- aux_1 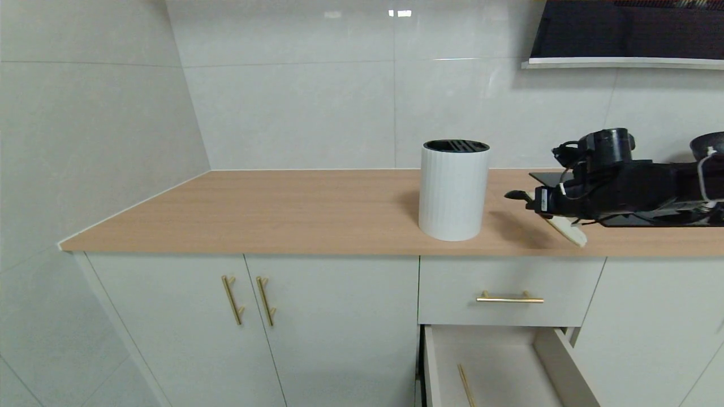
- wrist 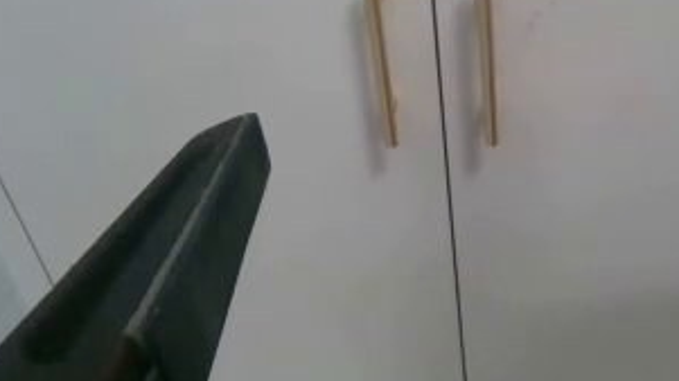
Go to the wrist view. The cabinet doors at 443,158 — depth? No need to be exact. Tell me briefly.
Around 62 cm.
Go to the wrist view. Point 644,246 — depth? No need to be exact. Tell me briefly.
Around 65 cm.
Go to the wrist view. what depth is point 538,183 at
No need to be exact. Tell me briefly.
Approximately 62 cm.
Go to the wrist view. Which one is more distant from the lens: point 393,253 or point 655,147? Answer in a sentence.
Point 393,253, it's more distant.
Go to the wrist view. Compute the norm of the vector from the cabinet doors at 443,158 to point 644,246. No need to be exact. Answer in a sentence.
That's roughly 21 cm.
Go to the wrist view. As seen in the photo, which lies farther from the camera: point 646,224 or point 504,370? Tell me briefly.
Point 504,370, by depth.
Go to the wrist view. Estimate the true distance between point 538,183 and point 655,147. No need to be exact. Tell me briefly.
Estimated: 11 cm.
